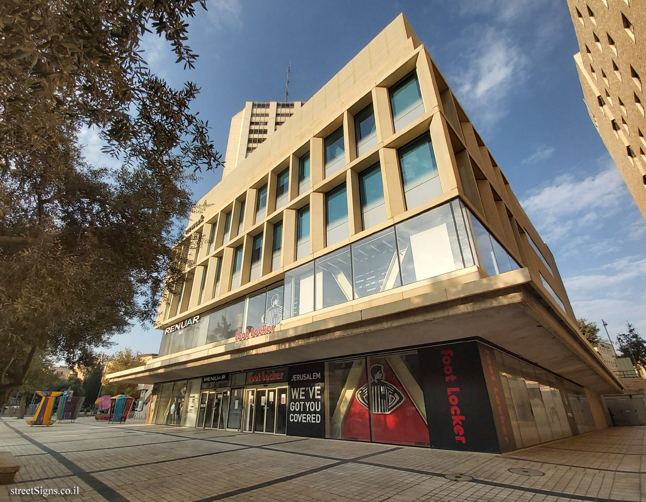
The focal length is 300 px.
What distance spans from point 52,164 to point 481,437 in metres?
13.1

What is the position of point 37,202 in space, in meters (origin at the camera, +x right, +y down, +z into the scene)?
(-7.20, -1.22, 7.51)

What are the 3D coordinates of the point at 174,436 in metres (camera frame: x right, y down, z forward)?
(-7.61, 9.49, 15.24)

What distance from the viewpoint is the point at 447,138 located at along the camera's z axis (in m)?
11.6

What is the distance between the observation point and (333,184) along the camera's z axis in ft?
51.4

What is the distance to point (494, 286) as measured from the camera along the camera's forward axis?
7445mm

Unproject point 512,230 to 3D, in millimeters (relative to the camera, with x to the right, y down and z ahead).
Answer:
(11858, -1293, 18513)

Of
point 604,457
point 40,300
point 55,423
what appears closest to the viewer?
point 40,300

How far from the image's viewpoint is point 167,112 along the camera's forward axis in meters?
5.54

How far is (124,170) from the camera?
899cm

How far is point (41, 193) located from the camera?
7.54m

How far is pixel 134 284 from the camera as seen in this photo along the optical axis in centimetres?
971

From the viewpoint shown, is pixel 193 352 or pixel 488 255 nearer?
pixel 488 255

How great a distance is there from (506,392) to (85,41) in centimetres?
1369

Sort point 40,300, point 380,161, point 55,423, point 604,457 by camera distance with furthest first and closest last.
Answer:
1. point 55,423
2. point 380,161
3. point 604,457
4. point 40,300

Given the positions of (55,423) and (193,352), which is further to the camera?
(55,423)

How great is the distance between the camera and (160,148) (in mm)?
5881

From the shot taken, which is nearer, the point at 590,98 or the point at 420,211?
the point at 420,211

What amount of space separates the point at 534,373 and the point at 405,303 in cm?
1000

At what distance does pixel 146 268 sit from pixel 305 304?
6906 millimetres

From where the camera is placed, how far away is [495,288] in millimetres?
7398

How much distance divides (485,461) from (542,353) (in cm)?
710

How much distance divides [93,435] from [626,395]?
4745 centimetres
